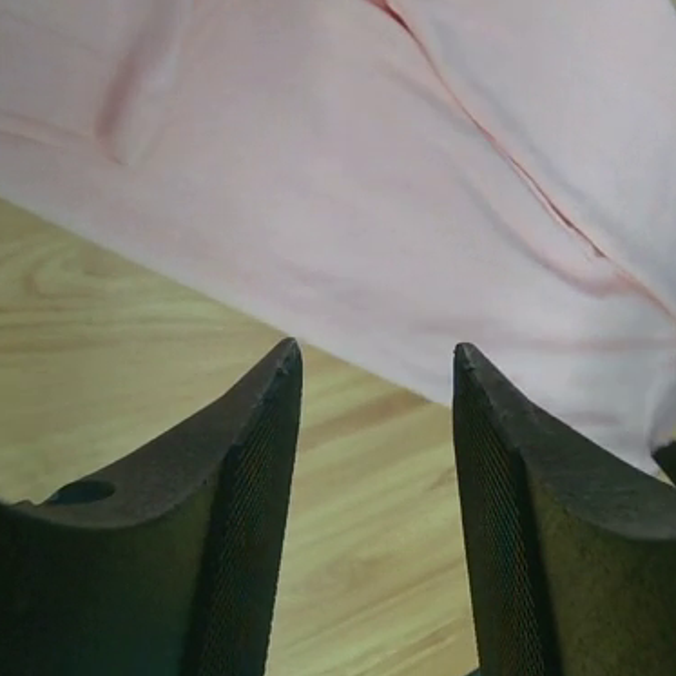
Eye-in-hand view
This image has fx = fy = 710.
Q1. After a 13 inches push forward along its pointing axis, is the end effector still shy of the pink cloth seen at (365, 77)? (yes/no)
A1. no

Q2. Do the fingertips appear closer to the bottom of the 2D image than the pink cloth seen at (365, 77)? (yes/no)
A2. yes

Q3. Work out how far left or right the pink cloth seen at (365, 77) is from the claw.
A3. 0.2 inches left

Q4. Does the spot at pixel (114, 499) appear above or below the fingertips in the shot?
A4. below

